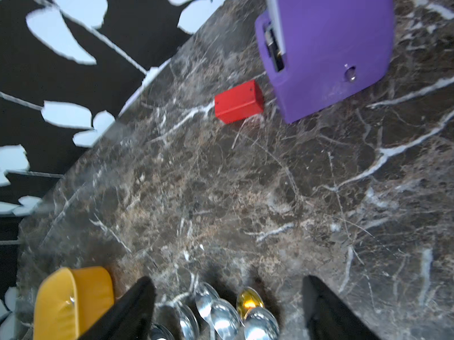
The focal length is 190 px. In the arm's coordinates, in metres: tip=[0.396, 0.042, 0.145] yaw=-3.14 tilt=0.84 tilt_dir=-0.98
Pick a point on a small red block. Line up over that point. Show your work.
Small red block: at (239, 103)
Where the gripper would land: (293, 248)
Gap right in the image ≈ -0.047 m
Gap up in the image ≈ 0.159 m
Image right, in the arm's axes = (cos(yaw), sin(yaw)) = (cos(-3.14), sin(-3.14)) = (-1.000, -0.002)
Image up, in the arm's axes = (-sin(yaw), cos(yaw)) = (0.002, -1.000)
Move = gap right * image right + gap up * image up = -0.047 * (-1.000, -0.002) + 0.159 * (0.002, -1.000) = (0.047, -0.159) m
New position = tip + move = (0.396, 0.042) + (0.047, -0.159) = (0.443, -0.117) m
Distance to move = sqrt(0.047^2 + (-0.159)^2) = 0.166 m
Lined up before the move (within 0.02 m)? 0.166 >= 0.02, so no
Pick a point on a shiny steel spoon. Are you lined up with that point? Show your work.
Shiny steel spoon: at (226, 321)
Where the gripper would land: (293, 248)
Gap right in the image ≈ -0.075 m
Gap up in the image ≈ -0.078 m
Image right, in the arm's axes = (cos(yaw), sin(yaw)) = (cos(-3.14), sin(-3.14)) = (-1.000, -0.002)
Image up, in the arm's axes = (-sin(yaw), cos(yaw)) = (0.002, -1.000)
Move = gap right * image right + gap up * image up = -0.075 * (-1.000, -0.002) + (-0.078) * (0.002, -1.000) = (0.075, 0.078) m
New position = tip + move = (0.396, 0.042) + (0.075, 0.078) = (0.471, 0.120) m
Distance to move = sqrt(0.075^2 + 0.078^2) = 0.108 m
Lined up (within 0.02 m)? 0.108 >= 0.02, so no
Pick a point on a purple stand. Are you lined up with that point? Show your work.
Purple stand: at (338, 34)
Where the gripper would land: (293, 248)
Gap right in the image ≈ 0.060 m
Gap up in the image ≈ 0.152 m
Image right, in the arm's axes = (cos(yaw), sin(yaw)) = (cos(-3.14), sin(-3.14)) = (-1.000, -0.002)
Image up, in the arm's axes = (-sin(yaw), cos(yaw)) = (0.002, -1.000)
Move = gap right * image right + gap up * image up = 0.060 * (-1.000, -0.002) + 0.152 * (0.002, -1.000) = (-0.060, -0.152) m
New position = tip + move = (0.396, 0.042) + (-0.060, -0.152) = (0.336, -0.110) m
Distance to move = sqrt((-0.060)^2 + (-0.152)^2) = 0.163 m
Lined up (within 0.02 m)? 0.163 >= 0.02, so no
